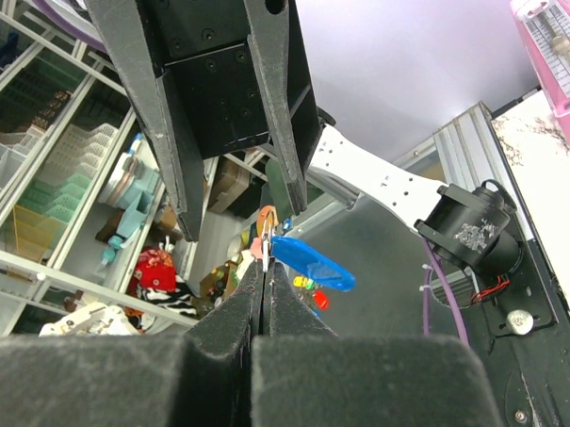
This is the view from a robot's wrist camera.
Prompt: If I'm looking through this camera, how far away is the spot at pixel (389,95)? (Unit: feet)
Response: 2.1 feet.

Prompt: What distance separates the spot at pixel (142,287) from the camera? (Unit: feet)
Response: 6.3 feet.

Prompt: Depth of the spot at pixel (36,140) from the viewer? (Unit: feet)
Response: 6.5 feet.

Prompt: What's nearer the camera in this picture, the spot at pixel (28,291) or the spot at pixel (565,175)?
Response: The spot at pixel (565,175).

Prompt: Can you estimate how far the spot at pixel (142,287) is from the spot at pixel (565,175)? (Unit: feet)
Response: 6.1 feet.

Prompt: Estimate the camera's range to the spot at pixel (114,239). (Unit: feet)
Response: 7.1 feet.

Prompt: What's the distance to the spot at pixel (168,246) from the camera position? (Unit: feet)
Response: 6.9 feet.

